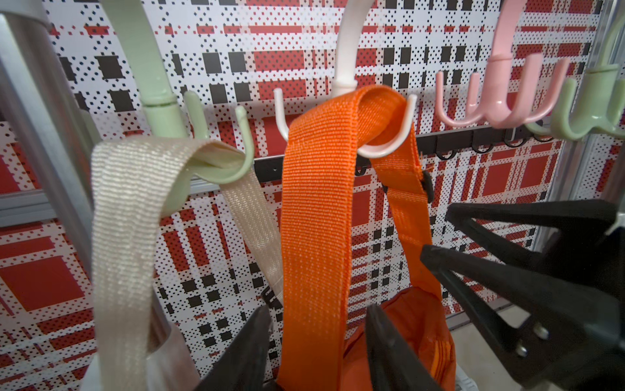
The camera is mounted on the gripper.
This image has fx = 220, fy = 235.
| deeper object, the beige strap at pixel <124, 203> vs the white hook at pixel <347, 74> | the white hook |
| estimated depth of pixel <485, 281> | 12.3 cm |
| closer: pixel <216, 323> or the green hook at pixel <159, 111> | the green hook at pixel <159, 111> |
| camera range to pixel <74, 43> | 23.8 cm |
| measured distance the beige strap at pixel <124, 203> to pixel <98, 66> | 29.6 cm |
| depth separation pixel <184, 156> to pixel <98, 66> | 17.3 cm |
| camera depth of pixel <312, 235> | 9.9 cm |
